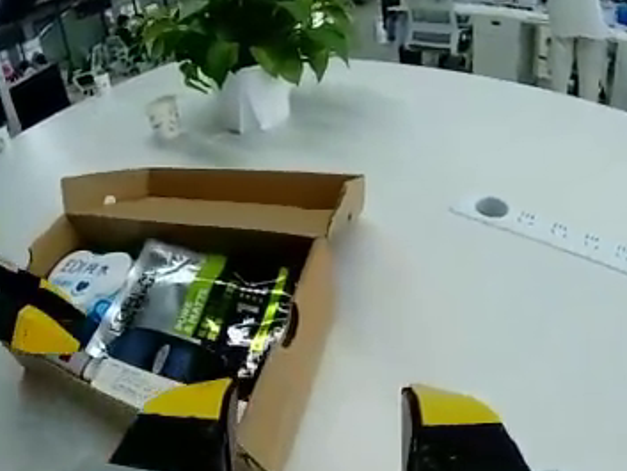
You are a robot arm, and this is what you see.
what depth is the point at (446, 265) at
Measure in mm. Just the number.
345

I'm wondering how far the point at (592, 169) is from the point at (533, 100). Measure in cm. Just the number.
32.7

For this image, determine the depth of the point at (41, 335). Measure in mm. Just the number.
187

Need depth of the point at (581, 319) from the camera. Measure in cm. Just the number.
26.4

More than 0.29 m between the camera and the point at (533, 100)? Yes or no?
yes

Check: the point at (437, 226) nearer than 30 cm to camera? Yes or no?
no

